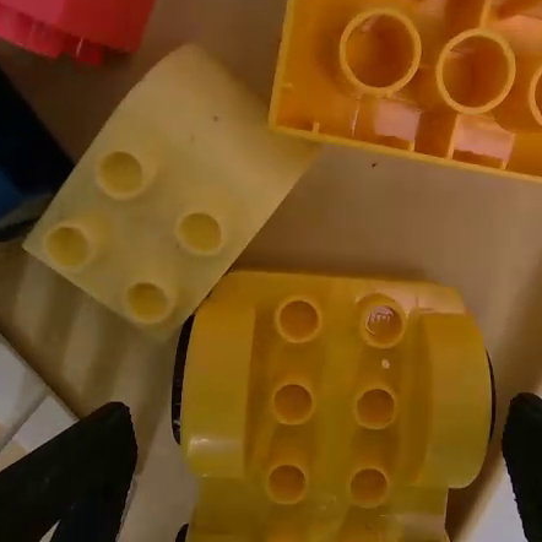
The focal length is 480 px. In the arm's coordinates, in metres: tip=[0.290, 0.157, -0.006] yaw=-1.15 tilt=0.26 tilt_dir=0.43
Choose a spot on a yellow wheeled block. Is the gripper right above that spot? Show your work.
Yellow wheeled block: pixel (331, 372)
Going straight down, the gripper lands at: (319, 426)
Error right in the picture ≈ 0.002 m
Error up in the picture ≈ 0.012 m
Picture right, in the arm's axes = (cos(yaw), sin(yaw)) = (cos(-1.15), sin(-1.15)) = (0.408, -0.913)
Picture up, in the arm's axes = (-sin(yaw), cos(yaw)) = (0.913, 0.408)
Move = error right * picture right + error up * picture up = 0.002 * (0.408, -0.913) + 0.012 * (0.913, 0.408) = (0.012, 0.003) m
Goal = tip + move = (0.290, 0.157) + (0.012, 0.003) = (0.302, 0.160) m
Length of the move = sqrt(0.012^2 + 0.003^2) = 0.012 m
Lined up (within 0.02 m)? 0.012 < 0.02, so yes
